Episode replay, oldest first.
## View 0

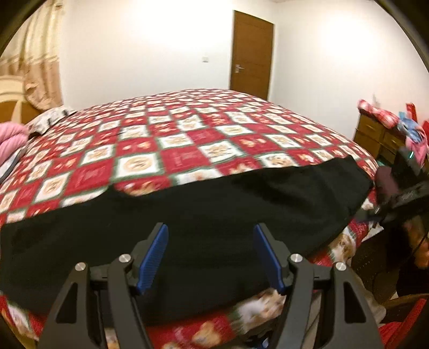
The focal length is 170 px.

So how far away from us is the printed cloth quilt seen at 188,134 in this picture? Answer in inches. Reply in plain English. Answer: Measured from the camera, the printed cloth quilt seen at 188,134 is 16.8 inches away.
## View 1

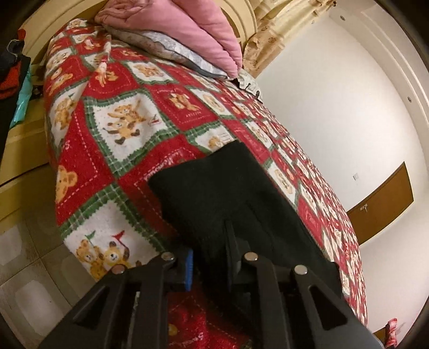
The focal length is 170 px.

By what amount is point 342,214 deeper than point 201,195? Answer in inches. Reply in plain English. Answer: The depth of point 342,214 exceeds that of point 201,195 by 33.9 inches.
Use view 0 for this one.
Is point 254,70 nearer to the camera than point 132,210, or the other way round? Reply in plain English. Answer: Of point 132,210 and point 254,70, the lower depth value goes to point 132,210.
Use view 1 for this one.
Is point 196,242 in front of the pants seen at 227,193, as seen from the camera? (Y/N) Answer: Y.
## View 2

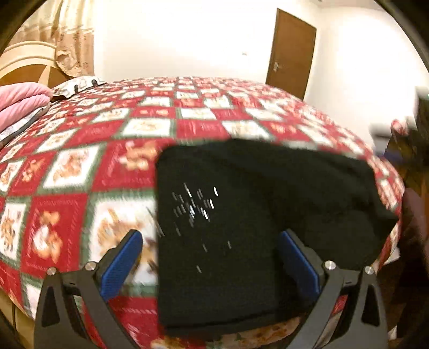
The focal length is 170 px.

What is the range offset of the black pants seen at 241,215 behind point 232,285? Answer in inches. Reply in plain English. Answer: Relative to point 232,285, the black pants seen at 241,215 is further back by 1.0 inches.
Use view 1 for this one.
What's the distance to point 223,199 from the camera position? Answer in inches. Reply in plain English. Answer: The distance between the lens and point 223,199 is 4.9 inches.
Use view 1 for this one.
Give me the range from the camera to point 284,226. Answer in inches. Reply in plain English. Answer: The camera is separated from point 284,226 by 5.8 inches.
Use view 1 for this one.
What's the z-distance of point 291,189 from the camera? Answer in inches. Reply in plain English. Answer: The z-distance from the camera to point 291,189 is 11.1 inches.
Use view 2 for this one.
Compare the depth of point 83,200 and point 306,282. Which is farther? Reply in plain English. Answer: Of point 83,200 and point 306,282, the more distant from the viewpoint is point 83,200.
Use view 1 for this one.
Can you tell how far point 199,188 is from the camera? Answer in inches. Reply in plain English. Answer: Point 199,188 sits 4.5 inches from the camera.
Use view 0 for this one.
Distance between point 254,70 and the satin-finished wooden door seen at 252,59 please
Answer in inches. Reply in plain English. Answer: The Euclidean distance from point 254,70 to the satin-finished wooden door seen at 252,59 measures 8.5 inches.
